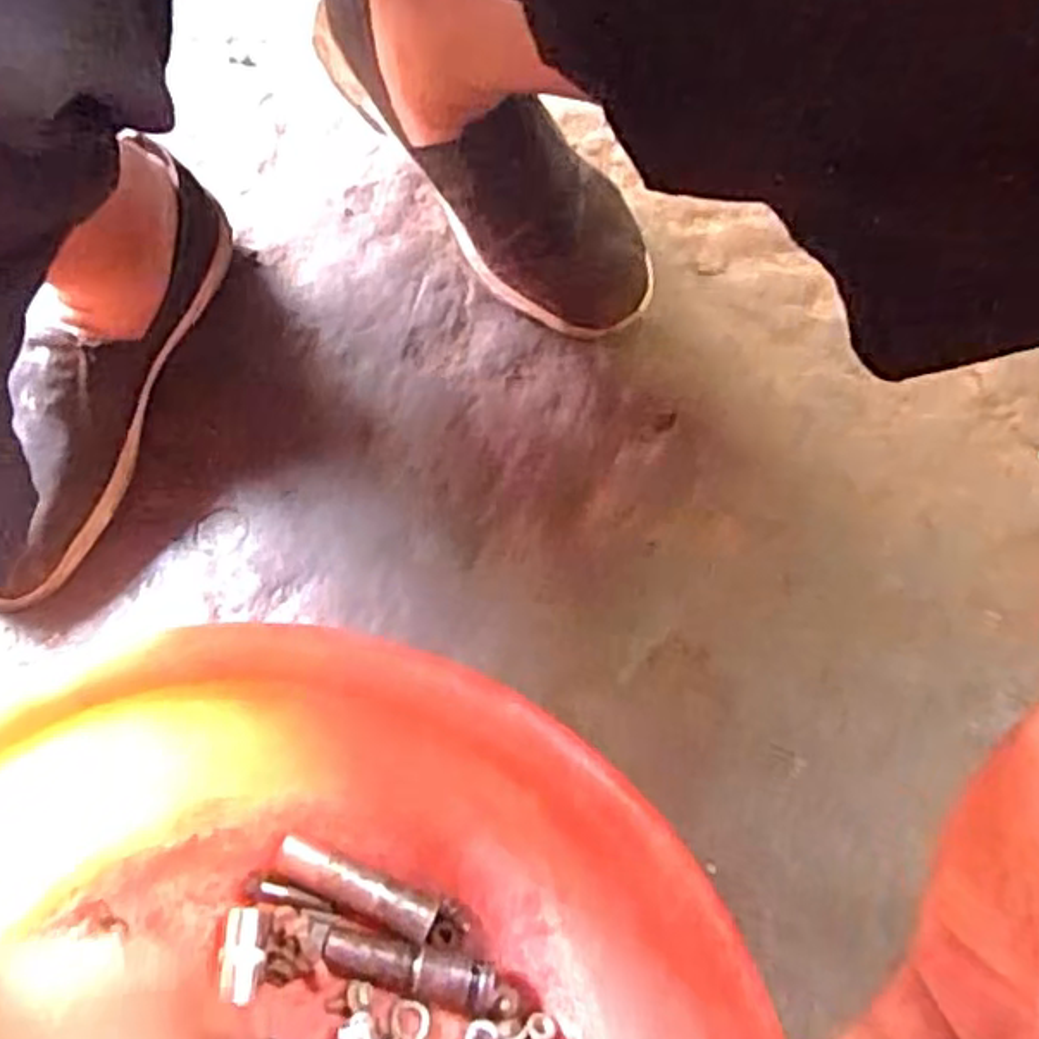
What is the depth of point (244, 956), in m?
0.43
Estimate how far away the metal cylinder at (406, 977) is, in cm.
43.6
